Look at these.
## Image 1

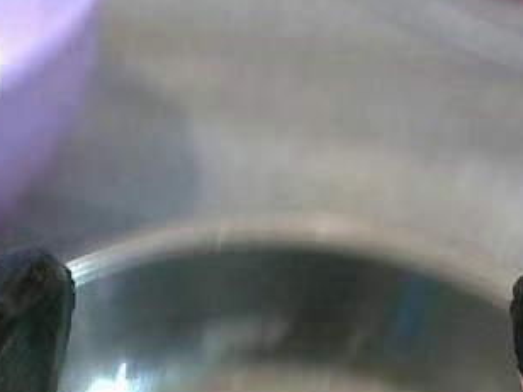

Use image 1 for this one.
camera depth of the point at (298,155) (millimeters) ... 204
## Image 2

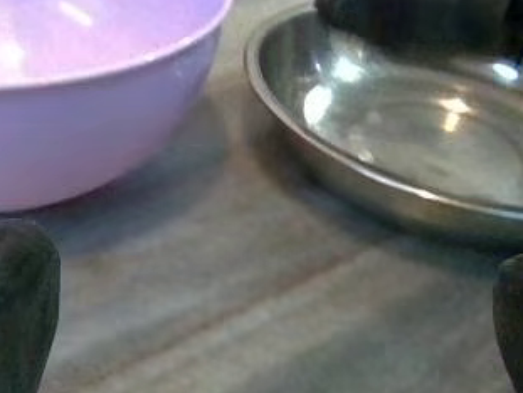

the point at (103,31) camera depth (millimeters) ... 248
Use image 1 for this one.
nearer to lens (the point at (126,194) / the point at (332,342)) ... point at (332,342)
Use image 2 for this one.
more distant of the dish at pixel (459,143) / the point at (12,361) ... dish at pixel (459,143)
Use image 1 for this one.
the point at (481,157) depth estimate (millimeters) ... 209
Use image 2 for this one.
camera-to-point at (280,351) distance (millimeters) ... 172
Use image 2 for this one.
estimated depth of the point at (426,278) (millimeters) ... 202
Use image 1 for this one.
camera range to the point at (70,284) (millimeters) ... 95
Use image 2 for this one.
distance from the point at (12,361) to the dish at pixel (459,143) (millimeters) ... 214
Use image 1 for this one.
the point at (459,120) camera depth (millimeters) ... 223
